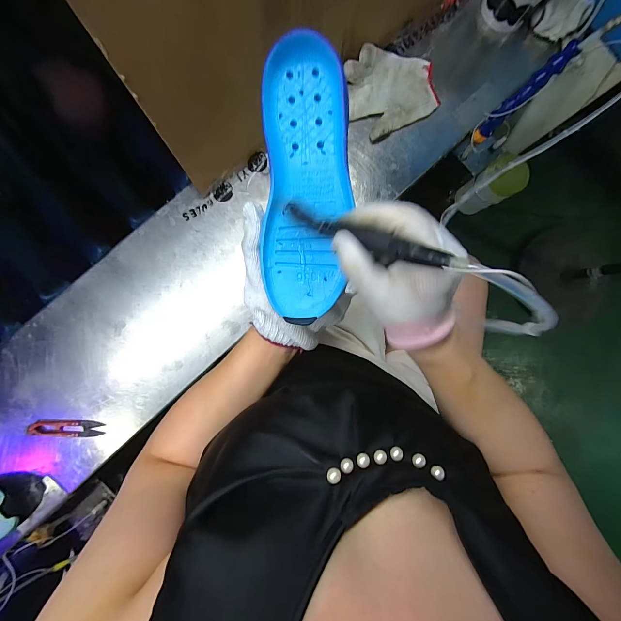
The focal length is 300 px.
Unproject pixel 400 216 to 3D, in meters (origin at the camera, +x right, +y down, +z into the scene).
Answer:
(0.057, -0.060, 0.188)

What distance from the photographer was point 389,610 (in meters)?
0.16

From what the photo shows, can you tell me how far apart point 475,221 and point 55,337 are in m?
1.37

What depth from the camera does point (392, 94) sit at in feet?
1.57

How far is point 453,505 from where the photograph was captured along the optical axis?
0.675 ft

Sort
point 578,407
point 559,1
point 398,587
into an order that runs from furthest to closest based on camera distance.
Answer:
point 578,407
point 559,1
point 398,587

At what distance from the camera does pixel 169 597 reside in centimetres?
15.0

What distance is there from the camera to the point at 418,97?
0.48m

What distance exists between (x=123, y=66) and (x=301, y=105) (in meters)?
0.15

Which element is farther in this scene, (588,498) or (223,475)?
(588,498)

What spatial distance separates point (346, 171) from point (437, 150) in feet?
1.11

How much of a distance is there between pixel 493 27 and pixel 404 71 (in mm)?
175

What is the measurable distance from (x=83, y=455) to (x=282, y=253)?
0.48 m

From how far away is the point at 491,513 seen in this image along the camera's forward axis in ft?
0.68

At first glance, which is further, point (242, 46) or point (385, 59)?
point (385, 59)

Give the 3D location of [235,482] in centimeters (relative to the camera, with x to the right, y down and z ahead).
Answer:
(-5.5, 12.7, 21.9)

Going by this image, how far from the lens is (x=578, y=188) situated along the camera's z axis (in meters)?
0.98

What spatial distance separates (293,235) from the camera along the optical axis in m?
0.28

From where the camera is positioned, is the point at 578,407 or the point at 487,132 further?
the point at 578,407

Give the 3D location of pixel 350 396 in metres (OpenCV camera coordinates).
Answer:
(0.037, 0.081, 0.277)

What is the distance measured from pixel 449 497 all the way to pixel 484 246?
49.82 inches

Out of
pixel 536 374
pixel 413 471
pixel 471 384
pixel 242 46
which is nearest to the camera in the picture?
pixel 413 471

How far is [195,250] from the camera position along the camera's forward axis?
47.5 centimetres
